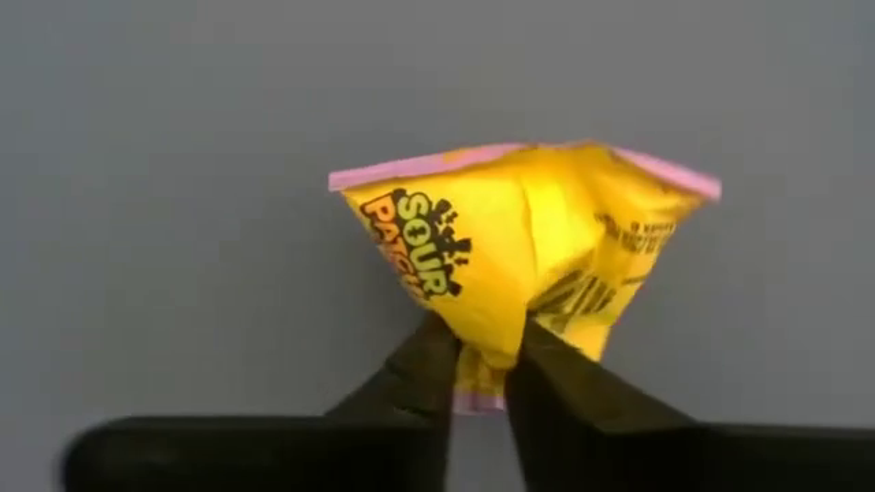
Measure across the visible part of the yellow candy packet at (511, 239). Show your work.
True size ~ 5.0 cm
Opposite edges: (413, 295), (656, 158)
Apparent size = sqrt((656 - 413)**2 + (295 - 158)**2) = 279 px
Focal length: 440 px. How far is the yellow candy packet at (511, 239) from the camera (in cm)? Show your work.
Distance from the camera = focal length * true size / apparent size = 440 * 5.0 / 279 = 7.9 cm
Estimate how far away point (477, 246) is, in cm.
7.6
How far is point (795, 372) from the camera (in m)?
0.111
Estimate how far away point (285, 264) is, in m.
0.107
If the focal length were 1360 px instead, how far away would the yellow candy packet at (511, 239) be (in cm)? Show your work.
Distance from the camera = focal length * true size / apparent size = 1360 * 5.0 / 279 = 24.4 cm
